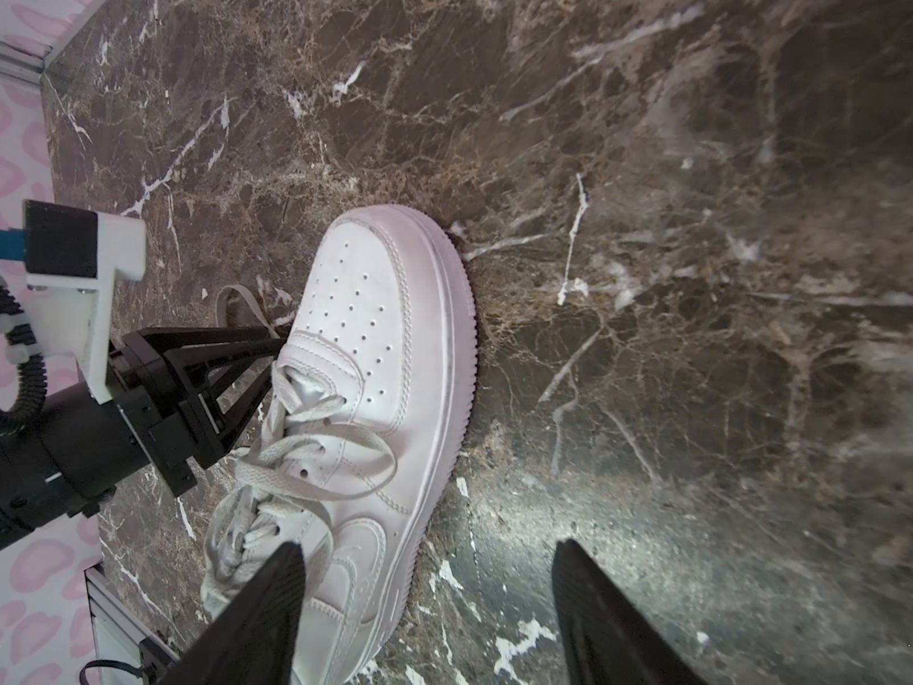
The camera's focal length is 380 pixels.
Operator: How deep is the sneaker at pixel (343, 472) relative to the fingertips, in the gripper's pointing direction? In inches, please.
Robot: 3.2 in.
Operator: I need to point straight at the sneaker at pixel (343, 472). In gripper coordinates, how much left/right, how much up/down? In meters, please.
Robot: Left by 0.039 m, down by 0.051 m.
